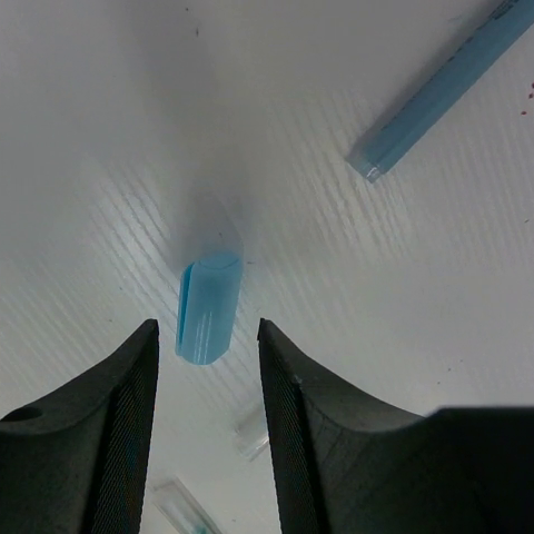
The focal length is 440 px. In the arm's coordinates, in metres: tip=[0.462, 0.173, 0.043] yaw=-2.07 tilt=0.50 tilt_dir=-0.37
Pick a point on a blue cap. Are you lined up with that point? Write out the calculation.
Blue cap: pixel (210, 280)
Going straight down, the gripper lands at: (210, 307)
Offset right in the picture ≈ -0.001 m
Offset up in the picture ≈ 0.010 m
Picture right, in the arm's axes = (cos(yaw), sin(yaw)) = (cos(-2.07), sin(-2.07)) = (-0.479, -0.878)
Picture up, in the arm's axes = (-sin(yaw), cos(yaw)) = (0.878, -0.479)
Move = offset right · picture right + offset up · picture up = -0.001 · (-0.479, -0.878) + 0.010 · (0.878, -0.479) = (0.009, -0.004) m
New position = tip + move = (0.462, 0.173) + (0.009, -0.004) = (0.471, 0.169) m
Distance to move = √(0.009² + (-0.004)²) = 0.010 m
Lined up (within 0.02 m)? 0.010 < 0.02, so yes
